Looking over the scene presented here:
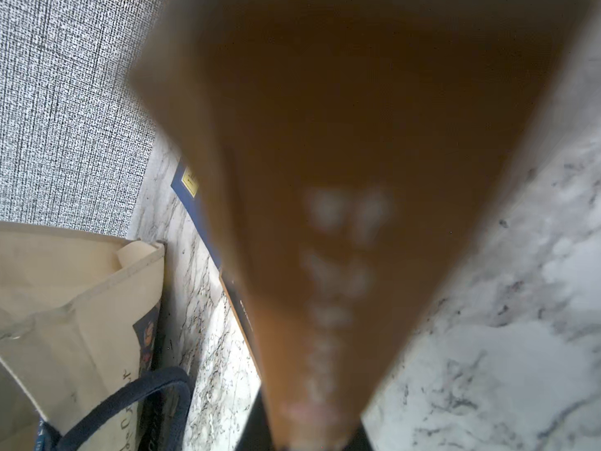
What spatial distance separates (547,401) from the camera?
0.10 metres

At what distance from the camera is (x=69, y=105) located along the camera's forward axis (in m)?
0.50

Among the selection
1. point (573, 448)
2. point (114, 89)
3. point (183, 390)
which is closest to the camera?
point (573, 448)

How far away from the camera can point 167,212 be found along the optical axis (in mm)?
448

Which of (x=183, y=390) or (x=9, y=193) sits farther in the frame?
(x=9, y=193)

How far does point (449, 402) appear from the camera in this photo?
4.96 inches

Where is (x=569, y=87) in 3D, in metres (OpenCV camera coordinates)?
(0.105, -0.050, 0.104)

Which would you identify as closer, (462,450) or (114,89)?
(462,450)

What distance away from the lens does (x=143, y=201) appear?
573 mm

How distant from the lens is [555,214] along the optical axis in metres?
0.10

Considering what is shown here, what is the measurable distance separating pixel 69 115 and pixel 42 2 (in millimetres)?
161

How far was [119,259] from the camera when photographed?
0.40m

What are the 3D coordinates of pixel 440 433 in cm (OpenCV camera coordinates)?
(6.4, 8.8, 12.7)

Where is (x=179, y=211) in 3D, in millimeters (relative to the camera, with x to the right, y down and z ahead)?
(-178, -20, 409)

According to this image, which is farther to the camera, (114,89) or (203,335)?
(114,89)

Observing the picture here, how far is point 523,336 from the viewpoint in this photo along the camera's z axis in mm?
108

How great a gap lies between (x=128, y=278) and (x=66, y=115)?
0.40 metres

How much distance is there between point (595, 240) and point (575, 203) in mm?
13

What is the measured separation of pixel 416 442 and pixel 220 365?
25.1 centimetres

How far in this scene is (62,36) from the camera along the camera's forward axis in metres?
0.45

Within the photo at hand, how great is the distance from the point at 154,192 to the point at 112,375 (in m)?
0.34

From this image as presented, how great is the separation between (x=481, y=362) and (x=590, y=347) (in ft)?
0.12

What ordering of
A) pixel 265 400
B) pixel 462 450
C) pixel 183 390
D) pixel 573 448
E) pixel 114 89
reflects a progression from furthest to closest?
pixel 114 89 > pixel 183 390 > pixel 462 450 > pixel 573 448 > pixel 265 400
